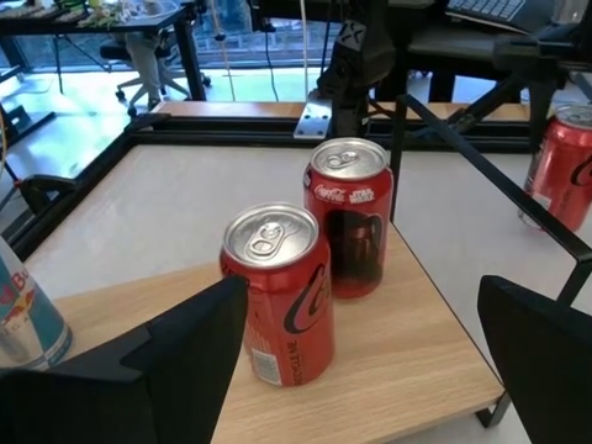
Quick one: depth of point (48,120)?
About 116.7 in
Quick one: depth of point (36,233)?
About 19.6 in
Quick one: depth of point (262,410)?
About 10.5 in
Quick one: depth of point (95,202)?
About 21.9 in
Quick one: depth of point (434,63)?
About 31.5 in
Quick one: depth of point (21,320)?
About 10.9 in
